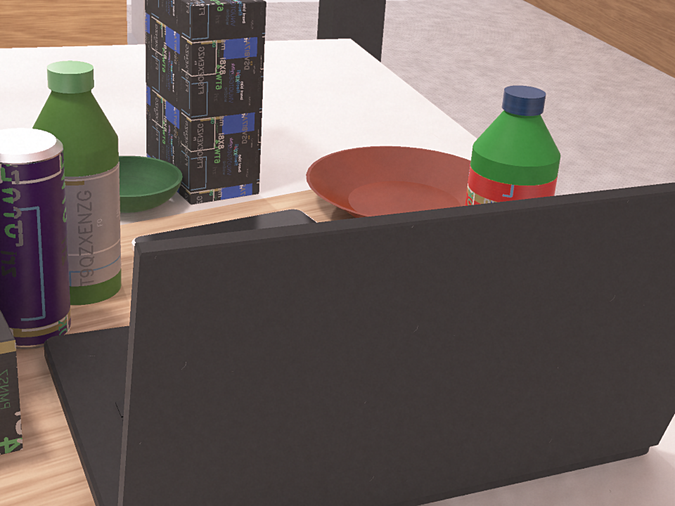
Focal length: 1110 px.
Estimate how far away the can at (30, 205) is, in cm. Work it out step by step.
True size ≈ 13.9 cm
Edge pixels: (27, 128), (37, 347)
Size in the image = √((37 − 27)² + (347 − 128)²) = 219 px
Depth = focal length × true size ÷ size in the image = 1110 × 13.9 ÷ 219 = 70.5 cm
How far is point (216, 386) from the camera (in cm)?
47.2
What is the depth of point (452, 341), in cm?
51.2
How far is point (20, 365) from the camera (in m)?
0.699
